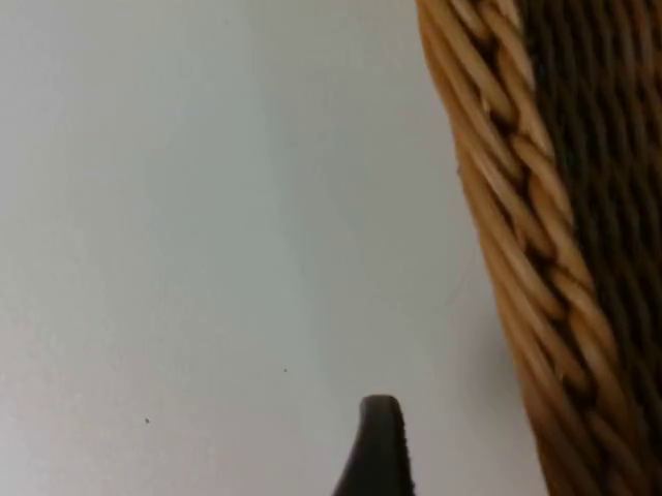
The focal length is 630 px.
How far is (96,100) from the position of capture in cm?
17.1

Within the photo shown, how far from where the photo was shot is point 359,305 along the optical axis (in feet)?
0.54

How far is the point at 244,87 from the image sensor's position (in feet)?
0.56

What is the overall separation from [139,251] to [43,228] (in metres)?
0.03

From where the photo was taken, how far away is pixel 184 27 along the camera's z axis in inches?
6.82

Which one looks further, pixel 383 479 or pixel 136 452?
pixel 136 452

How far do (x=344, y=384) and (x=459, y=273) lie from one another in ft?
0.14

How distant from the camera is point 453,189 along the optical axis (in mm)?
166

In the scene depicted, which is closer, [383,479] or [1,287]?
[383,479]

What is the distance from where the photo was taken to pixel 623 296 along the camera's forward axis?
159mm

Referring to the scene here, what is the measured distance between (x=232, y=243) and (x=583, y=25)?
10.6cm

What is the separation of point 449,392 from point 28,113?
5.23 inches

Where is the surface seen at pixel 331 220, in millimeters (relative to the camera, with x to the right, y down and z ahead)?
(-1, -10, 168)

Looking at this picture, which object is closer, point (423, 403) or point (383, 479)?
point (383, 479)

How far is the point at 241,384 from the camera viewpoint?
0.16 m

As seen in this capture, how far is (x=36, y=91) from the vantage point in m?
0.17

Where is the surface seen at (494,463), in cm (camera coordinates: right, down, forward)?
(4.0, 5.1, 16.1)

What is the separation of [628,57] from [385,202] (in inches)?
2.86

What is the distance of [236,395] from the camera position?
16.3cm

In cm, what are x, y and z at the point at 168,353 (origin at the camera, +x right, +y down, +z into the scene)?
(-4.3, 2.4, 16.4)
